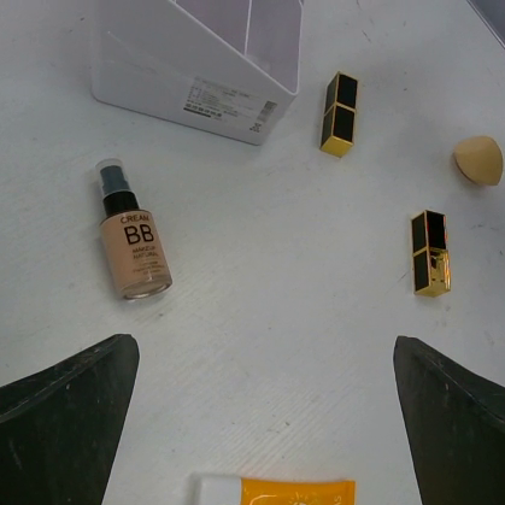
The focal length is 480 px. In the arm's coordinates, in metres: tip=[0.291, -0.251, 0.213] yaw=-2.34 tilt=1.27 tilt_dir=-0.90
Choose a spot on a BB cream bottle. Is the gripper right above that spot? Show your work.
BB cream bottle: pixel (133, 235)
Where the gripper would land: (163, 410)
Gap right in the picture ≈ -0.035 m
Gap up in the picture ≈ 0.105 m
Picture right, in the arm's axes = (cos(yaw), sin(yaw)) = (cos(-2.34), sin(-2.34)) = (-0.696, -0.718)
Picture up, in the arm's axes = (-sin(yaw), cos(yaw)) = (0.718, -0.696)
Move = gap right × picture right + gap up × picture up = -0.035 × (-0.696, -0.718) + 0.105 × (0.718, -0.696) = (0.100, -0.048) m
Goal = tip + move = (0.291, -0.251) + (0.100, -0.048) = (0.391, -0.299) m
Length of the move = √(0.100² + (-0.048)²) = 0.111 m
Lined up (within 0.02 m)? 0.111 ≥ 0.02, so no
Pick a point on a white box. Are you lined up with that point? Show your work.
White box: pixel (193, 71)
Where the gripper would land: (163, 410)
Gap right in the picture ≈ -0.012 m (measured in the arm's xy plane; from this camera angle, the point appears right of the landing spot)
Gap up in the picture ≈ 0.218 m
Picture right, in the arm's axes = (cos(yaw), sin(yaw)) = (cos(-2.34), sin(-2.34)) = (-0.696, -0.718)
Picture up, in the arm's axes = (-sin(yaw), cos(yaw)) = (0.718, -0.696)
Move = gap right × picture right + gap up × picture up = -0.012 × (-0.696, -0.718) + 0.218 × (0.718, -0.696) = (0.165, -0.143) m
Goal = tip + move = (0.291, -0.251) + (0.165, -0.143) = (0.456, -0.394) m
Length of the move = √(0.165² + (-0.143)²) = 0.218 m
Lined up (within 0.02 m)? 0.218 ≥ 0.02, so no
